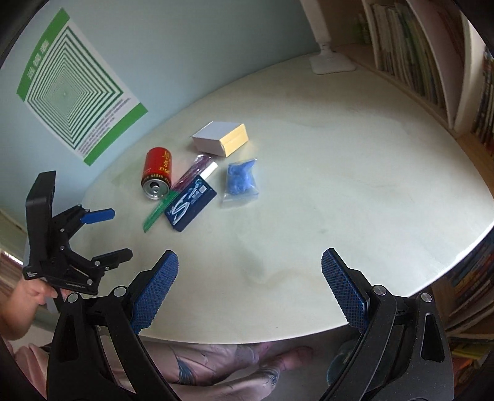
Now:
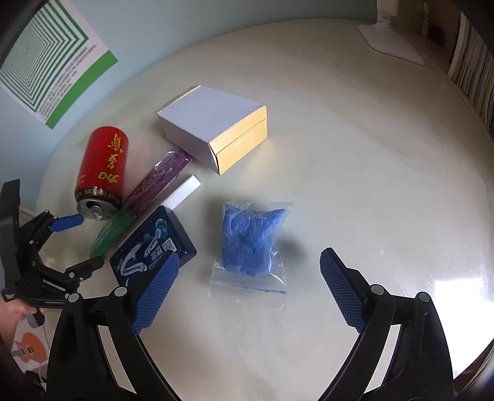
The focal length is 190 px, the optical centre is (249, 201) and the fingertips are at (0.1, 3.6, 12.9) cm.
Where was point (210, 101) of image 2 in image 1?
[218, 126]
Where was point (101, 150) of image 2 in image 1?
[158, 157]
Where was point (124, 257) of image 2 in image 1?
[175, 204]
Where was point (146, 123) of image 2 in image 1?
[181, 147]
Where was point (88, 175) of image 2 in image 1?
[153, 168]
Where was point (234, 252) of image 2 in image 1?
[233, 179]
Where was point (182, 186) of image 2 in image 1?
[208, 167]
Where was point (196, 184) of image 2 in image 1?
[215, 166]
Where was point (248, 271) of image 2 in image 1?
[239, 187]
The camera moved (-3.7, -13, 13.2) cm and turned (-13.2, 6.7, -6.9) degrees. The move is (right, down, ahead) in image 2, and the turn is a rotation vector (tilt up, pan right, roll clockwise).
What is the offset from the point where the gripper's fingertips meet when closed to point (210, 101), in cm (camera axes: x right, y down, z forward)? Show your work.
In image 1: (218, 126)
Lens distortion: significant, but it mostly cancels in the depth
With the camera's turn undone = (218, 126) rotated by (13.2, -6.7, 6.9) degrees = (202, 61)
Shift in y = 61 - 101 = -40 px
Pixels from centre = 61 - 201 = -140 px
Depth = (focal length * move down - pixels from centre * move ahead) / shift = (190 * (-13) - (-140) * 13.2) / (-40) = (-2470 - (-1848)) / (-40) = -622 / (-40) = 15.6 cm
Right of the camera ≈ -3.7 cm
Down from the camera ≈ -9.4 cm
Offset = (right, down, depth) - fingertips = (-3.7, -9.4, 15.6) - (0.1, 3.6, 12.9) = (-3.8, -13.0, 2.7) cm
Between the fingers? no
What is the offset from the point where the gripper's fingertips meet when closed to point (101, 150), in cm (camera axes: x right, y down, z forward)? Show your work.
In image 1: (158, 157)
Lens distortion: significant, but it mostly cancels in the depth
With the camera's turn undone = (158, 157) rotated by (13.2, -6.7, 6.9) degrees = (128, 88)
Shift in y = 88 - 150 = -62 px
Pixels from centre = 88 - 201 = -113 px
Depth = (focal length * move down - pixels from centre * move ahead) / shift = (190 * (-13) - (-113) * 13.2) / (-62) = (-2470 - (-1491.6)) / (-62) = -978.4 / (-62) = 15.8 cm
Right of the camera ≈ -16.5 cm
Down from the camera ≈ -5.6 cm
Offset = (right, down, depth) - fingertips = (-16.5, -5.6, 15.8) - (0.1, 3.6, 12.9) = (-16.6, -9.2, 2.9) cm
Between the fingers? no
